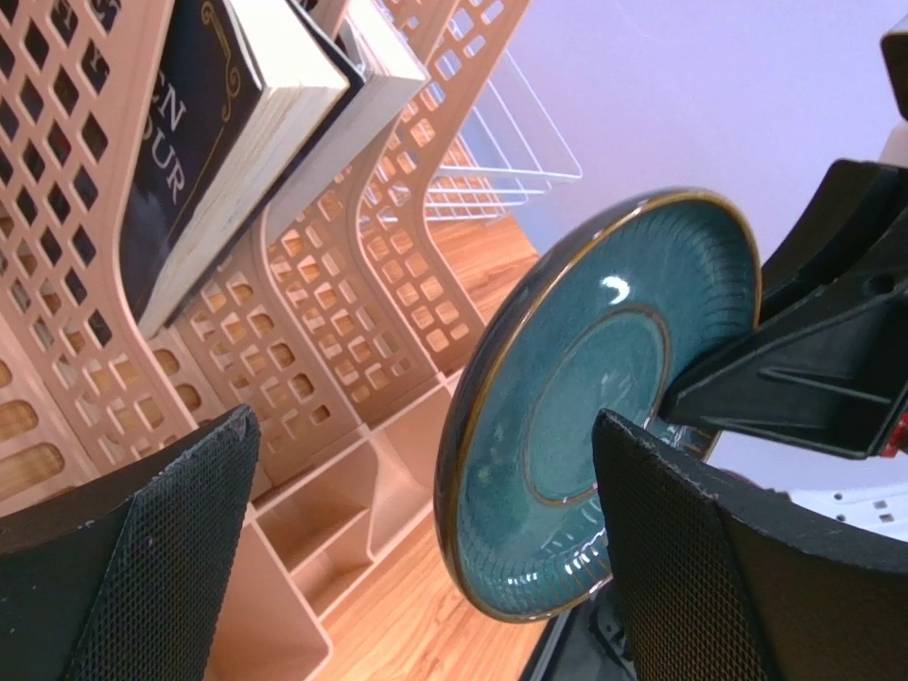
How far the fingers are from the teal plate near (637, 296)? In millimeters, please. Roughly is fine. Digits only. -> 80
